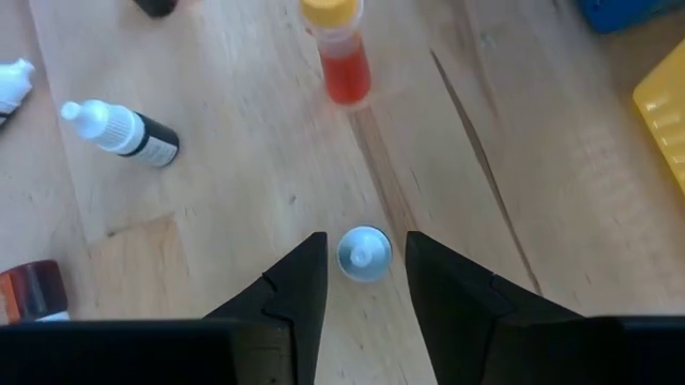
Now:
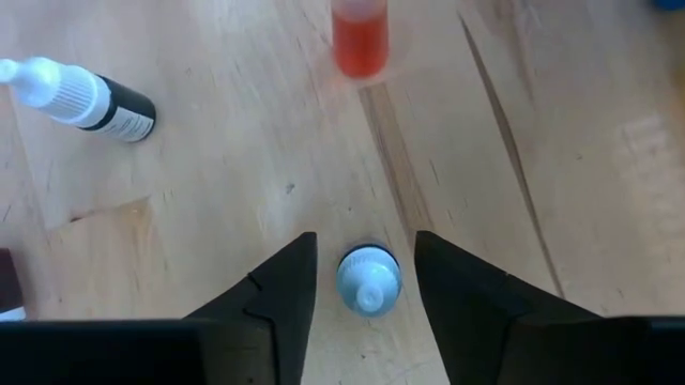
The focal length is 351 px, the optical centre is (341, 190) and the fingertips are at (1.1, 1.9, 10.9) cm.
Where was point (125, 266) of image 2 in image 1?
[153, 273]
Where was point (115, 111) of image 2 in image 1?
[147, 140]
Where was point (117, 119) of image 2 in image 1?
[148, 146]
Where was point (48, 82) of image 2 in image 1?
[100, 119]
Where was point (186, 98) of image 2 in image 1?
[204, 128]
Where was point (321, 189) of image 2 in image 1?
[319, 199]
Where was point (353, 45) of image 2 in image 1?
[340, 78]
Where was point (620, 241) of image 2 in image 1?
[583, 232]
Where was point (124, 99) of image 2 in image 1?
[154, 131]
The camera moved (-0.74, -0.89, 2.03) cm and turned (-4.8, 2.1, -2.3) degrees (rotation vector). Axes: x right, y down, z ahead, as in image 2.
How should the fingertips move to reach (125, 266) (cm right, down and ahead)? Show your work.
In image 1: (153, 273)
Lens distortion: small
Without the rotation = (153, 273) rotated by (4.8, -2.1, 2.3) degrees = (137, 236)
Disparity in y = 236 - 266 = -30 px
Pixels from centre = 236 - 190 = 46 px
Depth = (focal length * move down - pixels from centre * move ahead) / disparity = (351 * (-0.89) - 46 * 2.03) / (-30) = (-312.39 - 93.38) / (-30) = -405.77 / (-30) = 13.5 cm
Right of the camera = (x - centre x) * depth / focal length = (125 - 341) * 13.5 / 351 = -8.3 cm
Down from the camera = (y - centre y) * depth / focal length = (266 - 190) * 13.5 / 351 = 2.9 cm
Offset = (right, down, depth) - fingertips = (-8.3, 2.9, 13.5) - (1.1, 1.9, 10.9) = (-9.4, 1.0, 2.6) cm
If I closed now, would that point be between the fingertips? no
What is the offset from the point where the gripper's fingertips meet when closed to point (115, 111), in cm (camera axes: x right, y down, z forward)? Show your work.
In image 1: (147, 140)
Lens distortion: small, but there's too little parallax to triangulate reliably
Depth by eye: about 11.2 cm
Right of the camera = (x - centre x) * depth / focal length = (115 - 341) * 11.2 / 351 = -7.2 cm
Down from the camera = (y - centre y) * depth / focal length = (111 - 190) * 11.2 / 351 = -2.5 cm
Offset = (right, down, depth) - fingertips = (-7.2, -2.5, 11.2) - (1.1, 1.9, 10.9) = (-8.3, -4.4, 0.3) cm
If I closed now, would that point be between the fingertips? no
